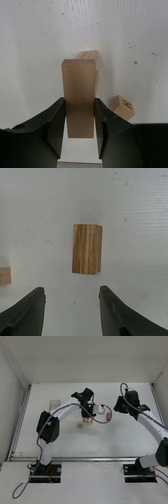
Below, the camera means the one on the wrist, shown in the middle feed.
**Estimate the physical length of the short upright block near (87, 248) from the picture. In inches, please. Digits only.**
2.3

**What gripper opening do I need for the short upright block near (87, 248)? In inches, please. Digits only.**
1.4

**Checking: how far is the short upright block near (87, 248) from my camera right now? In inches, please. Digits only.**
10.8

